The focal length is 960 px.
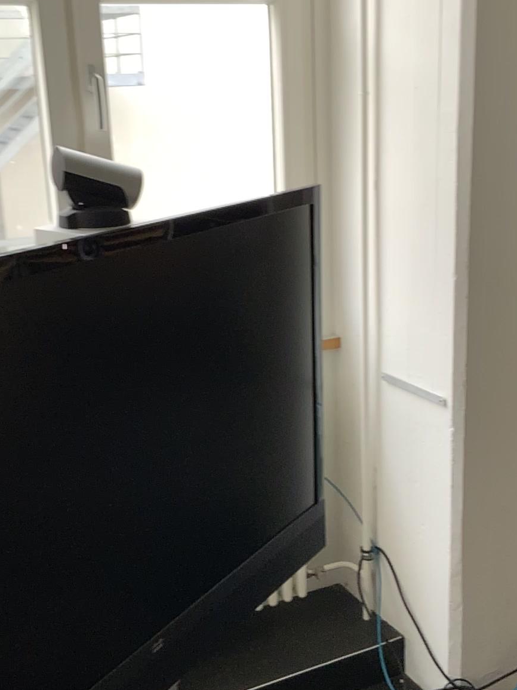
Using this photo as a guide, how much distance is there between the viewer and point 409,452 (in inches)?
99.7

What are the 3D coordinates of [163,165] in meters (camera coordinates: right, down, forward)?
(-0.30, -0.57, 3.05)

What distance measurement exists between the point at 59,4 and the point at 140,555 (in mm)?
1276

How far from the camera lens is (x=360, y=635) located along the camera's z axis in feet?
8.74

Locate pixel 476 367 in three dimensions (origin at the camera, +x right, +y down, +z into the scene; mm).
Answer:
(523, 54, 2304)

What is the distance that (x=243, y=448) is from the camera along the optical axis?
6.21ft

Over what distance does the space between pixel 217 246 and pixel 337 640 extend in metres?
1.39

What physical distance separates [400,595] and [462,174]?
1209 mm

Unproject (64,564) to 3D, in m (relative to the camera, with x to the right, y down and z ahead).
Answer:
(-0.30, 0.33, 1.46)

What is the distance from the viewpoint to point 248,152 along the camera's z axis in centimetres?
308

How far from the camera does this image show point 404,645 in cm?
268

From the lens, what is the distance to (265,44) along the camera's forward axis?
2.89 m

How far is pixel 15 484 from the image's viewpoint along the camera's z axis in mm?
1348

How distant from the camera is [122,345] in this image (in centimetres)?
153

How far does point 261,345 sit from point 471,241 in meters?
0.62

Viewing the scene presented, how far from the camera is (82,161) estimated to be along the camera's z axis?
147cm
